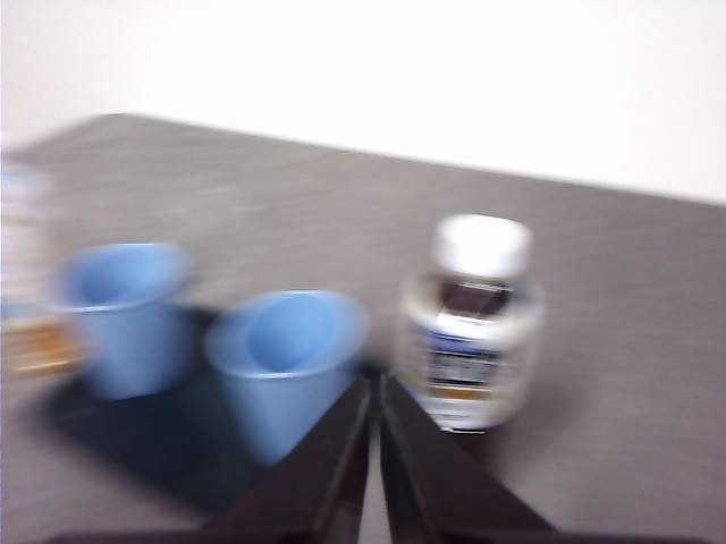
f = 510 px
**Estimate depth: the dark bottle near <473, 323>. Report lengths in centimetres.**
24.2 centimetres

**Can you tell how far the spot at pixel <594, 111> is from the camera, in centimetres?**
64.6 centimetres

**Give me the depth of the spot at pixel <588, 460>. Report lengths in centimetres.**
37.0 centimetres

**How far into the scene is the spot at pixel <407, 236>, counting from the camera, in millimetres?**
610 millimetres

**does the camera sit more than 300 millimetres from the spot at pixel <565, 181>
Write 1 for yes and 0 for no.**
1

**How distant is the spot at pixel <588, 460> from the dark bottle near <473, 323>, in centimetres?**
20.1 centimetres

